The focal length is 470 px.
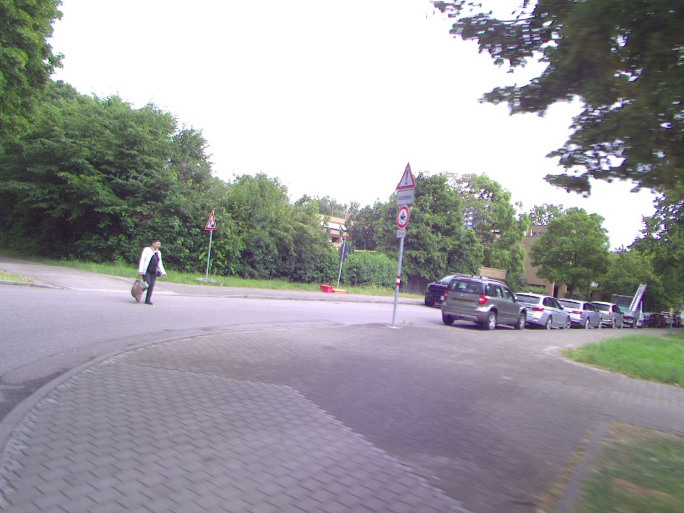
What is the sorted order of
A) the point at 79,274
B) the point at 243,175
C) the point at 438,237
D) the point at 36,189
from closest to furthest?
the point at 79,274, the point at 36,189, the point at 243,175, the point at 438,237

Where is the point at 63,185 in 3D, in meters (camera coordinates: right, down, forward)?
(-13.27, -3.23, 23.43)

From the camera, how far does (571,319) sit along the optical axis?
21.0 metres

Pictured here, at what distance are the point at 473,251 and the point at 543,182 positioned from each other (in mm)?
36540

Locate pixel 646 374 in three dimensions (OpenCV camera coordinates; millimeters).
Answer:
(5240, 1957, 7775)

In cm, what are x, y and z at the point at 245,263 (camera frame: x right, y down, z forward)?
(-497, 35, 2470)

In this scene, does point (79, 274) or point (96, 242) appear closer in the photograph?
point (79, 274)

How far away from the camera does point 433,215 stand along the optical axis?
122 feet

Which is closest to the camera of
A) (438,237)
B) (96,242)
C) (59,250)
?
(96,242)

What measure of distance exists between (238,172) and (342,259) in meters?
8.19

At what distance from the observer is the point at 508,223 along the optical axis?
2643 inches

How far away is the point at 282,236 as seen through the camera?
82.0ft

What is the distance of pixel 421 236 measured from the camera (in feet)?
118

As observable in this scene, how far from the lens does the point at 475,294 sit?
15129 mm

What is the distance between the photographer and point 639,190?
6.21m

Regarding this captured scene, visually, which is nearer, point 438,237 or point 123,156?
point 123,156

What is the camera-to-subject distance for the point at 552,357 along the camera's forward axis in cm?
898

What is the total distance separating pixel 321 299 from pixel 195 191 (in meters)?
8.15

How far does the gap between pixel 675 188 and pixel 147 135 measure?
21.2 metres

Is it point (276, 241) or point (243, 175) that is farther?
point (243, 175)

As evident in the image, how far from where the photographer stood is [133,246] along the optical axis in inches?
864

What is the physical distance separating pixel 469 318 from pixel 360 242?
58197mm

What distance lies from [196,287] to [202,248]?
187 inches
